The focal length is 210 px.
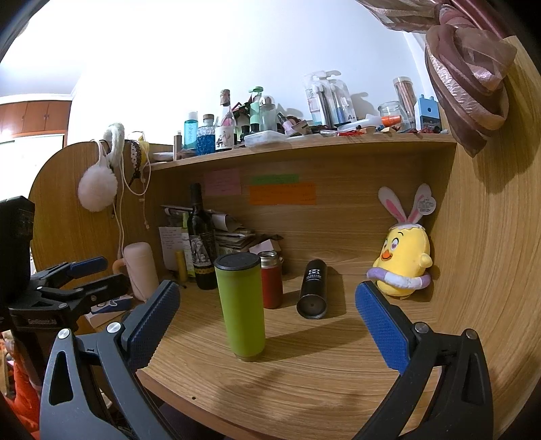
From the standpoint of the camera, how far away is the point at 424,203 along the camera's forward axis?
0.400 m

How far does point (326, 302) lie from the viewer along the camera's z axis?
0.391m

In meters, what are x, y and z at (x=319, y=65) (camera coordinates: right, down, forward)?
(0.165, -0.497, 0.495)

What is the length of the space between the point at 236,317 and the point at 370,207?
1.497ft

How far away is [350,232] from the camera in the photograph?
0.568 m

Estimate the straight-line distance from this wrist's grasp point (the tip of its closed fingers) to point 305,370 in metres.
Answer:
0.248

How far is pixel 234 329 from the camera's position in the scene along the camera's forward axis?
0.932 feet

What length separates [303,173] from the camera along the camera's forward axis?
1.919 ft

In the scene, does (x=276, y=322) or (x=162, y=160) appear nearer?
(x=276, y=322)

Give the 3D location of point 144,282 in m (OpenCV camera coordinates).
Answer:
(-0.321, 0.151, 0.467)

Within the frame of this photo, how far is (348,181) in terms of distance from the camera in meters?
0.540

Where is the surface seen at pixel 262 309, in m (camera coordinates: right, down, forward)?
(-0.007, 0.128, 0.295)

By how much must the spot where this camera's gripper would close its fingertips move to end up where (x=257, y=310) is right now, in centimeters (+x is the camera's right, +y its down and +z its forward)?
(-1.4, 8.7, 15.4)

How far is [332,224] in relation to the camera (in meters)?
0.585

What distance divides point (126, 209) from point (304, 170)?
1.727 ft

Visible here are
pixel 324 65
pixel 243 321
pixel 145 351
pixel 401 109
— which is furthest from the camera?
pixel 324 65

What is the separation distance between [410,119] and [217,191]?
631 millimetres

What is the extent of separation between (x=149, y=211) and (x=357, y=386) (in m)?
0.679

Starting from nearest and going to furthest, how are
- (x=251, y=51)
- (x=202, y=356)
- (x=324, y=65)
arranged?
(x=202, y=356) < (x=324, y=65) < (x=251, y=51)

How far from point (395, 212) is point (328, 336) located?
0.354 m

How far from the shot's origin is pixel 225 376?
0.262 m

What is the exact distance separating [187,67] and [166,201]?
1.990ft

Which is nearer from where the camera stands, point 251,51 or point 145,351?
point 145,351

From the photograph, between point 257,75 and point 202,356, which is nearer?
point 202,356

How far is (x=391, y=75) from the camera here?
1.372 feet

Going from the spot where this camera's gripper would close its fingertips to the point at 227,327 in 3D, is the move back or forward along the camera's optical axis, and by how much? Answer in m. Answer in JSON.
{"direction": "forward", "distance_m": 0.165}

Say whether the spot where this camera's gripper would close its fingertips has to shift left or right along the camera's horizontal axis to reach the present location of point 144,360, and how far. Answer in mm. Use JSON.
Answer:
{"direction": "left", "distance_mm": 53}
